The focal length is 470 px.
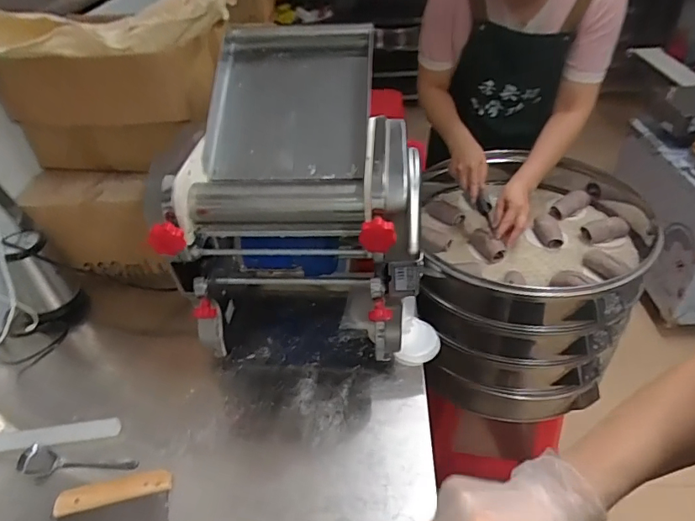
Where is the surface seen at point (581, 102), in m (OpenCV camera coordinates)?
(0.490, -0.332, 0.992)

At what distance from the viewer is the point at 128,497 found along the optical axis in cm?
64.0

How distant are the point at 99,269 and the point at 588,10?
3.695 ft

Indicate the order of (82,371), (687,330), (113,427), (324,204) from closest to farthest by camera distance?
(324,204) < (113,427) < (82,371) < (687,330)

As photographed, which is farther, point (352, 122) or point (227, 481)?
point (352, 122)

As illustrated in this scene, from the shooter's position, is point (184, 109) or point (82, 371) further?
point (82, 371)

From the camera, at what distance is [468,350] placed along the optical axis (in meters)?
0.953

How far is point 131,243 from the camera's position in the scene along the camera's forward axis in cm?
91.8

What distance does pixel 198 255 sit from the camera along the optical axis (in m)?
0.664

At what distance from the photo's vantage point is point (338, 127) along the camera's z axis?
894 millimetres

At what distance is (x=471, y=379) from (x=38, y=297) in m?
0.860

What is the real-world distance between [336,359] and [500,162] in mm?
679

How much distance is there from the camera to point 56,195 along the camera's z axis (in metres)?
0.913

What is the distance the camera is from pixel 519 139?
3.829 ft

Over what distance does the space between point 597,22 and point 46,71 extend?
3.383 ft

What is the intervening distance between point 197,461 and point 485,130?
94.4 centimetres

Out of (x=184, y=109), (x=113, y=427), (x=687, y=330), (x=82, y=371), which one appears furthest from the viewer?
(x=687, y=330)

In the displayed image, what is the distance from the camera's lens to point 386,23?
265.9 cm

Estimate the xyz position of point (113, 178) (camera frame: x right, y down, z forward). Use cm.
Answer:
(-45.6, -15.9, 92.1)

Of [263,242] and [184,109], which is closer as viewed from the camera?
[263,242]

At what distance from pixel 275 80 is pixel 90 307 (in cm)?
62.1

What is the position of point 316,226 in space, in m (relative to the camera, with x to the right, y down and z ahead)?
(-0.043, -0.047, 0.648)

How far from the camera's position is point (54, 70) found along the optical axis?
80.4 centimetres
